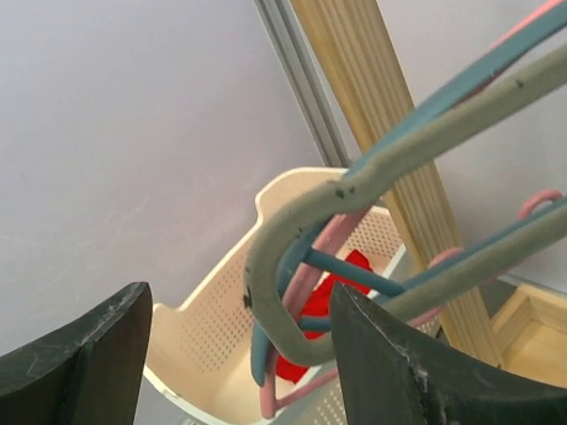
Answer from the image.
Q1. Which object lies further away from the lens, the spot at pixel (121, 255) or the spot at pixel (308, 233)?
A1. The spot at pixel (121, 255) is the more distant one.

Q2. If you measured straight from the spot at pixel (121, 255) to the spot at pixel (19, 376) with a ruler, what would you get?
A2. Best guess: 58.2 cm.

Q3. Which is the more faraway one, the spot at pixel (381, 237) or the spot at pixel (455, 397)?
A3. Farther: the spot at pixel (381, 237)

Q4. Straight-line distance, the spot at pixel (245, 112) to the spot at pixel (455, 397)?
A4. Around 65.6 cm, point to point.

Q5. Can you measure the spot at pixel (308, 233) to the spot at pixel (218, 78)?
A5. It's about 52.3 cm.

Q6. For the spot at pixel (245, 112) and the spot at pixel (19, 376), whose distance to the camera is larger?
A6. The spot at pixel (245, 112) is deeper.

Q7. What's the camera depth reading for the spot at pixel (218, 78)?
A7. Roughly 65.4 cm.

